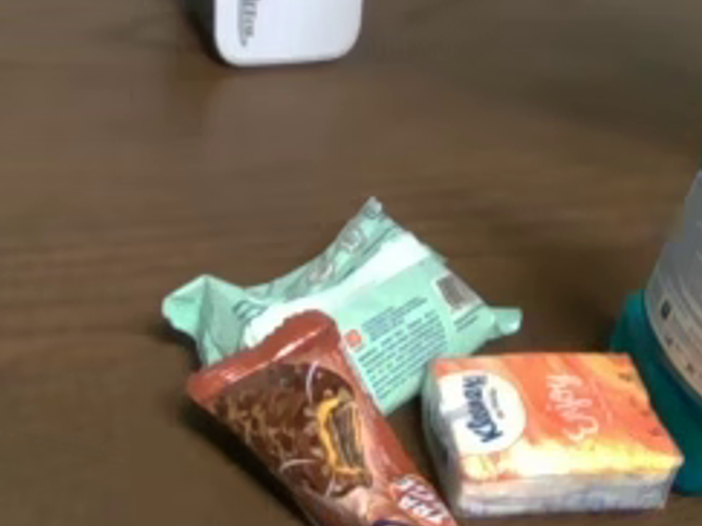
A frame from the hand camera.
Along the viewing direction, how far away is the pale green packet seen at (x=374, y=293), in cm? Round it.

33 centimetres

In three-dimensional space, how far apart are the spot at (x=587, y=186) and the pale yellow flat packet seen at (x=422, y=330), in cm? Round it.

can't see any pale yellow flat packet

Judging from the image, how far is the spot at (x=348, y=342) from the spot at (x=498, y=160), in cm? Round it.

20 centimetres

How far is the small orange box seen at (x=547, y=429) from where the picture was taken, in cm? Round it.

30 centimetres

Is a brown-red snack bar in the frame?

yes

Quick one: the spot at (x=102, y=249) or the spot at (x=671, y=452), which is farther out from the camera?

the spot at (x=102, y=249)

